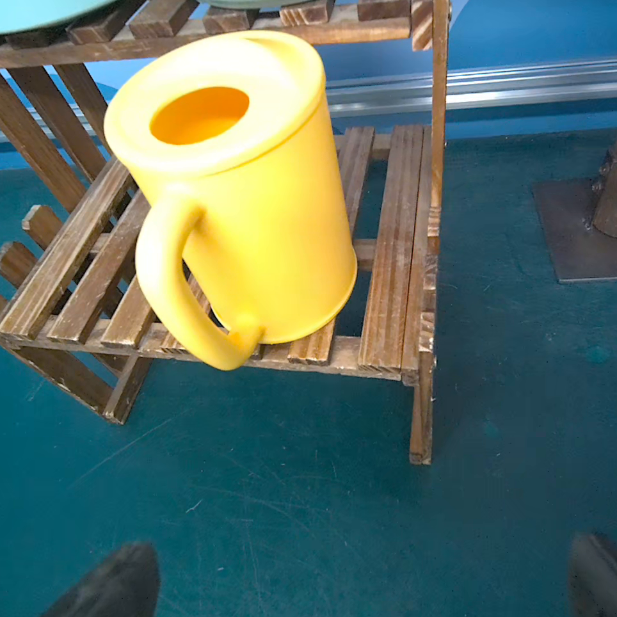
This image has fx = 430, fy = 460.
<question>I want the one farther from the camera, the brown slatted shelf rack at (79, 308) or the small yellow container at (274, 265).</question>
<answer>The brown slatted shelf rack lies farther out.</answer>
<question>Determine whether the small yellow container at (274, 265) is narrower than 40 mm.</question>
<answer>No</answer>
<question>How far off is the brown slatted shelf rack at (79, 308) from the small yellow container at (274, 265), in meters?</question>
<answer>They're about 0.172 m apart.</answer>
